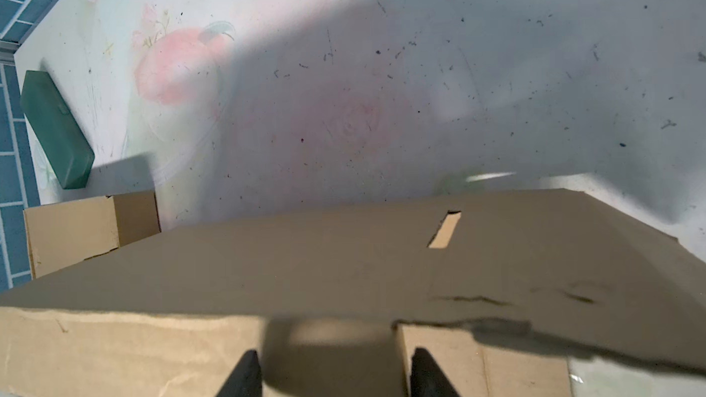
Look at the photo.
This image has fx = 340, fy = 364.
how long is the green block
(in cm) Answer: It measures roughly 20.6 cm.
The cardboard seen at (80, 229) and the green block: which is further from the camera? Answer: The green block is further away.
